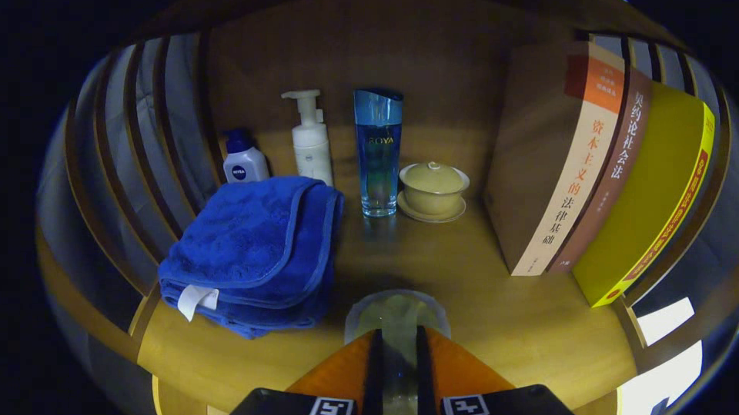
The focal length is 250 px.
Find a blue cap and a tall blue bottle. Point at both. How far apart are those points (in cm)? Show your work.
Blue cap: pixel (239, 140), depth ≈ 27.9 cm
Tall blue bottle: pixel (379, 153), depth ≈ 27.7 cm
Offset in the image plane ≈ 20.5 cm
Depth offset = 27.9 - 27.7 = 0.2 cm
Straight-line distance = sqrt(offset in the image plane^2 + depth offset^2) = sqrt(20.5^2 + 0.2^2) = 20.5 cm
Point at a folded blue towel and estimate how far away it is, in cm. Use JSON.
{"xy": [251, 250], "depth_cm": 19.1}
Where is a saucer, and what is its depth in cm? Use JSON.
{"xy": [432, 218], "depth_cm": 32.0}
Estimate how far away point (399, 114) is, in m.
0.249
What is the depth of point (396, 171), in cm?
31.3
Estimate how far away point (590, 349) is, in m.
0.176
